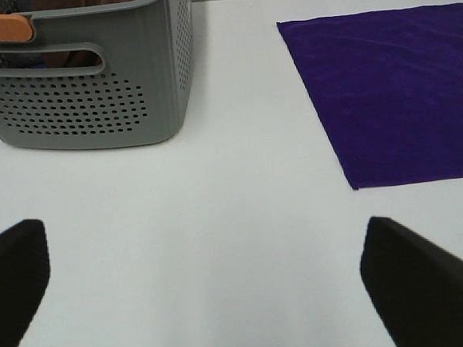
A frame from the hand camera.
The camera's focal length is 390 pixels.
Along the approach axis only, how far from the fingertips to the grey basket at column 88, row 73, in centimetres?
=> 26.9 centimetres
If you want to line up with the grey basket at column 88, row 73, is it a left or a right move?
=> left
